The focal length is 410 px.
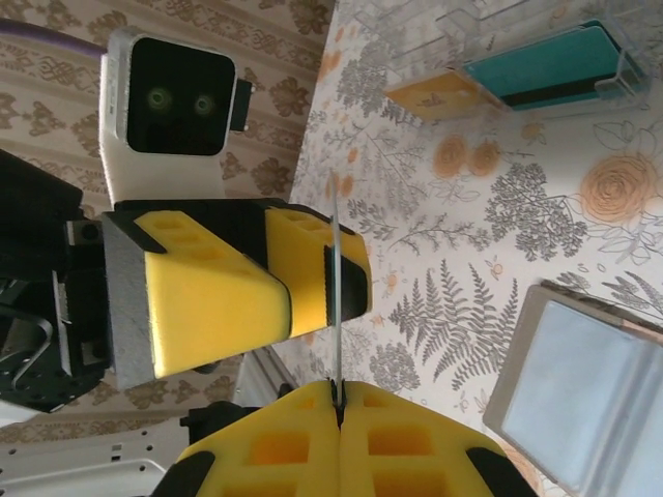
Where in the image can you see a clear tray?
[620, 64]

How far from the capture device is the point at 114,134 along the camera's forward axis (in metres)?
0.152

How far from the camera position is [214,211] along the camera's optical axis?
0.174 metres

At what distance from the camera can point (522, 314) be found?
0.870 feet

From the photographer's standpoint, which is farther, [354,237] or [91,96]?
[91,96]

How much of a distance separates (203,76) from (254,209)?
2.23 inches

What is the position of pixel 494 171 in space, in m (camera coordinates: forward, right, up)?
(0.312, 0.124, 0.059)

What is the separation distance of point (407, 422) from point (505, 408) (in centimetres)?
23.2

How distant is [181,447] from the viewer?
0.399 metres

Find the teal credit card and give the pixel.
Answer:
(335, 259)

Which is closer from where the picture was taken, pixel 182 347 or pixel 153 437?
pixel 182 347

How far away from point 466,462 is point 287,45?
0.732 meters

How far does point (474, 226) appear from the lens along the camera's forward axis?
1.052 feet

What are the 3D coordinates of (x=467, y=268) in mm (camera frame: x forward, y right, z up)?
(321, 106, -16)

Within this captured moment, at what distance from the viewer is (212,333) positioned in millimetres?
107

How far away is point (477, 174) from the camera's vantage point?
1.071 feet

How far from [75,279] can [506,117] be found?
300 millimetres

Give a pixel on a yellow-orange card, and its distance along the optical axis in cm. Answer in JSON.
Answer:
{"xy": [442, 98], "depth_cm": 33.1}

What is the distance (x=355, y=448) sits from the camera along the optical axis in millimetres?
62

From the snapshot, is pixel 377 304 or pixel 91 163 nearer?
pixel 377 304

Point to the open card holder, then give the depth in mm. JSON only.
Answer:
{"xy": [585, 378], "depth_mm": 223}
